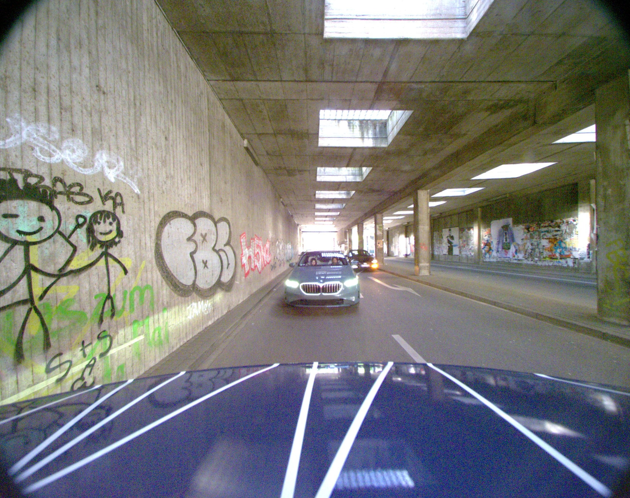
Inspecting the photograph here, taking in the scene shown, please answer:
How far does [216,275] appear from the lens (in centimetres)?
478

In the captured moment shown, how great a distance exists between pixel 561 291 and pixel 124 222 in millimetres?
12061

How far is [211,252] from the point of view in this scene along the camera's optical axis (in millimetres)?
4616

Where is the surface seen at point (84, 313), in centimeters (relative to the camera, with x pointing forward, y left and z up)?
(205, 215, -58)

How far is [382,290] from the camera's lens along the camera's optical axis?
8.61m

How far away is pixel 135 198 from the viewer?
2.66 metres

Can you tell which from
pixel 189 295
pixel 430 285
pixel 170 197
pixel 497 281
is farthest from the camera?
pixel 497 281

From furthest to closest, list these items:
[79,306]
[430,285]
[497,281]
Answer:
1. [497,281]
2. [430,285]
3. [79,306]

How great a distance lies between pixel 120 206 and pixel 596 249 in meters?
7.21

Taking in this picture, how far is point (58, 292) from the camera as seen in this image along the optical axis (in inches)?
70.8

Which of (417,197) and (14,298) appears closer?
(14,298)

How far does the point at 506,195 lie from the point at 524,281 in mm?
7783

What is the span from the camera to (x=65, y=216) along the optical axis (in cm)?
190

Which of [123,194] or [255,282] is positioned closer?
[123,194]

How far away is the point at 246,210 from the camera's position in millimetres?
6999

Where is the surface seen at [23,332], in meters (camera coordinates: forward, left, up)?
(1.63, 2.16, -0.60)

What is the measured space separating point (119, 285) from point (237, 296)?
12.2 ft

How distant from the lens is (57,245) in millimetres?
1856

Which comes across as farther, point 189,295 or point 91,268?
point 189,295

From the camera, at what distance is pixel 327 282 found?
527 centimetres

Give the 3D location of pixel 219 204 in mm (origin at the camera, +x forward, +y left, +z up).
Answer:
(5035, 2210, 1069)

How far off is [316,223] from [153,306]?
27484mm

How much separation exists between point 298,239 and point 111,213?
94.2ft
